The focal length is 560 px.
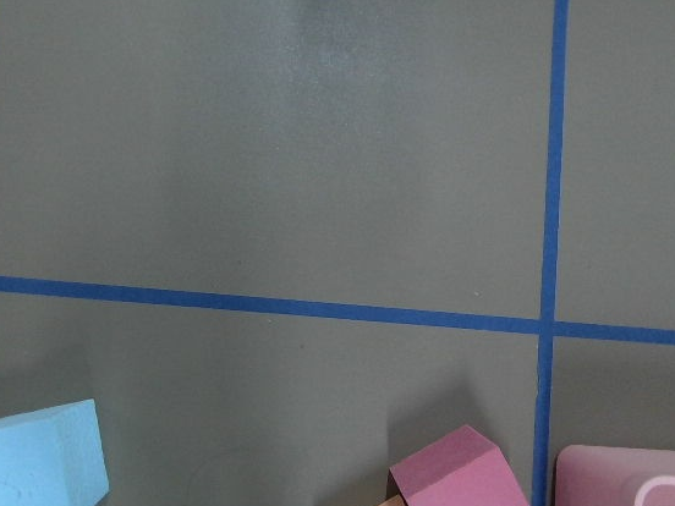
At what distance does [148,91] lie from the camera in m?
0.380

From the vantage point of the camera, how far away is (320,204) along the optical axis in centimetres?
38.4

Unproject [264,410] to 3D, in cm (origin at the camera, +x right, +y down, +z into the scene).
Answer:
(-4.8, 10.3, 37.1)

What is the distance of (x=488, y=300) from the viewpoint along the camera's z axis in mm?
389

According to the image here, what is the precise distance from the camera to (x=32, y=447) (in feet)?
0.987

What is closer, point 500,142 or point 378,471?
point 378,471

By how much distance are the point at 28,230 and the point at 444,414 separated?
302mm

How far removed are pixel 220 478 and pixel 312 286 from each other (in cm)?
13.8

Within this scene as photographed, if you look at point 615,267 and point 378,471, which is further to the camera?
point 615,267

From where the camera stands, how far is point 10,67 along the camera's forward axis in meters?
0.373

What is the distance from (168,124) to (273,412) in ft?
0.677

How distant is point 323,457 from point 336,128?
0.726ft

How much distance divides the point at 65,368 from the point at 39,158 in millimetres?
141

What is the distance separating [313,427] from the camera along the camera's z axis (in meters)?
0.372

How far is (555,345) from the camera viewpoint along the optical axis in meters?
0.390

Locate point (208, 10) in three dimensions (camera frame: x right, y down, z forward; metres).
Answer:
(-0.090, -0.169, 0.388)

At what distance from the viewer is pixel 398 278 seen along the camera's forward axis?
15.15 inches

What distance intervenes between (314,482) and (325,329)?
99mm

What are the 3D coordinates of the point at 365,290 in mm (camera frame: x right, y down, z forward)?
(19, 25, 382)

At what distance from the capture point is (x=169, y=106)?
1.248 feet
